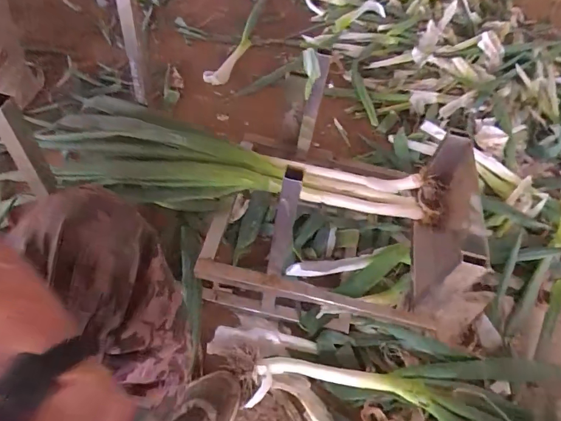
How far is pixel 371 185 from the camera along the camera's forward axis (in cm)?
84.0

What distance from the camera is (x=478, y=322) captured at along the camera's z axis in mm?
903

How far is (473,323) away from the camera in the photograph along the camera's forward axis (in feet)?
2.970

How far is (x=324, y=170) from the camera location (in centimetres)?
84.1

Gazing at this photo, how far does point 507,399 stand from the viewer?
31.20 inches

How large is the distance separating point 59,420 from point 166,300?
18.6 cm

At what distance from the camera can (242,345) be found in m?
0.788

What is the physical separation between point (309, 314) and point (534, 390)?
0.487 metres

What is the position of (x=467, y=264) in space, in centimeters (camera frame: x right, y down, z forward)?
(26.9, 7.8, 57.7)

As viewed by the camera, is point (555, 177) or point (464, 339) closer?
point (464, 339)

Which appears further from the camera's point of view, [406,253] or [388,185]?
[406,253]

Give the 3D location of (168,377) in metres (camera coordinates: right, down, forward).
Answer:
(-0.134, 0.199, 0.478)

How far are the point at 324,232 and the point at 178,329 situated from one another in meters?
0.548

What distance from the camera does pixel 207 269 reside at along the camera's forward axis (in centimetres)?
69.1

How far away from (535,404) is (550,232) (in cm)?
46.7

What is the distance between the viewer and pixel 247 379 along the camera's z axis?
763mm

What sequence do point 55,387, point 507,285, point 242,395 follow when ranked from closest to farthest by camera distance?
point 55,387
point 242,395
point 507,285

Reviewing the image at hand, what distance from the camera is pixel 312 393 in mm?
765

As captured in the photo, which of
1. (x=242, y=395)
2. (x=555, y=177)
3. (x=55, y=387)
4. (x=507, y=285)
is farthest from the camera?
(x=555, y=177)

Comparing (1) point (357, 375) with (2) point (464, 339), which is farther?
(2) point (464, 339)

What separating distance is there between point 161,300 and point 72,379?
16.4cm

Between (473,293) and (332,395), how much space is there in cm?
42.9

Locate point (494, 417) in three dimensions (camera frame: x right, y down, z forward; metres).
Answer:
(0.409, 0.395, 0.767)
